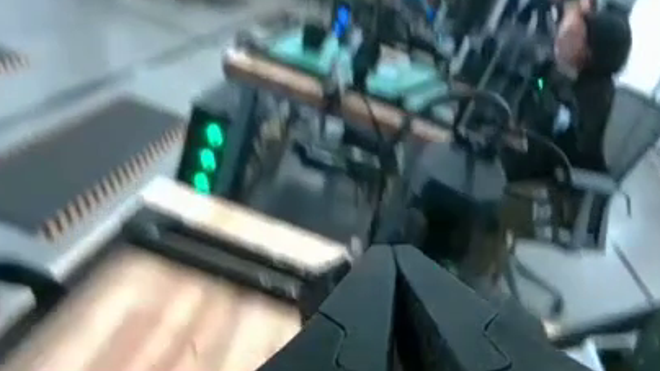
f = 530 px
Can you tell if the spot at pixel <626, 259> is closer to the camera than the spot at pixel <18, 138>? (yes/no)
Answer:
No
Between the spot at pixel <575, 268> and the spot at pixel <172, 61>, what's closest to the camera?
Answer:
The spot at pixel <575, 268>
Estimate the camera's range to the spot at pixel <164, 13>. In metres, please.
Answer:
Around 5.15 m
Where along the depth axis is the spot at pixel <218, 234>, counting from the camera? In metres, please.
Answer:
Around 0.75 m
